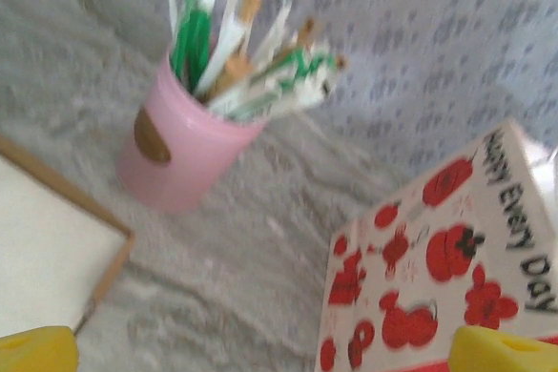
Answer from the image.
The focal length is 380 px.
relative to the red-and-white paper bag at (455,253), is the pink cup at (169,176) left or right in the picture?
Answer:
Left
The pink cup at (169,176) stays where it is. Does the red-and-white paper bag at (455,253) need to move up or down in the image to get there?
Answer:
Up
